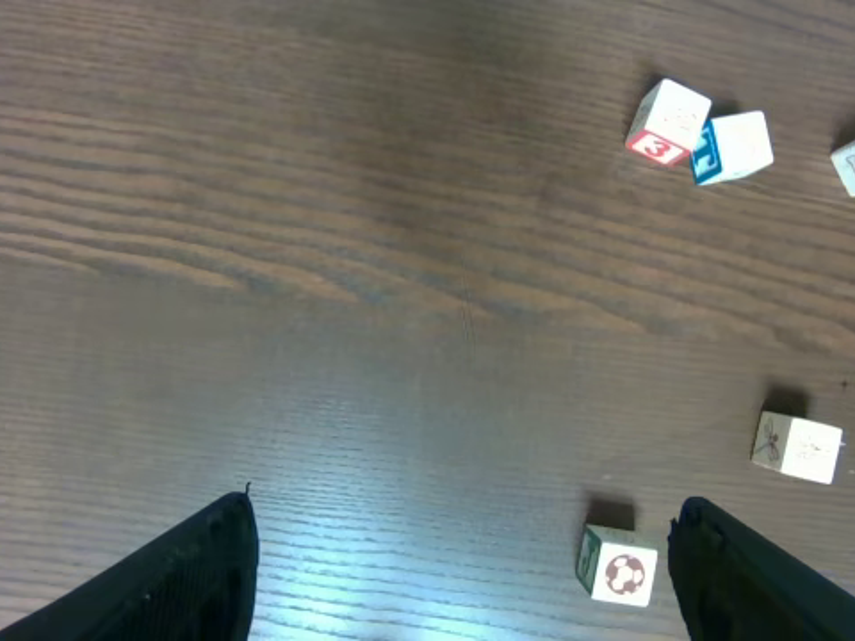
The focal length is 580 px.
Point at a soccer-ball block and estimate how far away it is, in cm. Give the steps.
Pixel: (617, 552)
Endpoints: (580, 559), (653, 573)
Span in the image = √((653 - 580)² + (573 - 559)²) = 74 px
Physical span ≈ 3.7 cm
Distance from the camera = focal length · physical span / span in the image = 580 · 3.7 / 74 = 29.0 cm
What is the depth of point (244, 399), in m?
0.303
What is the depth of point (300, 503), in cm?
30.4
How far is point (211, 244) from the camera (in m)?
0.303
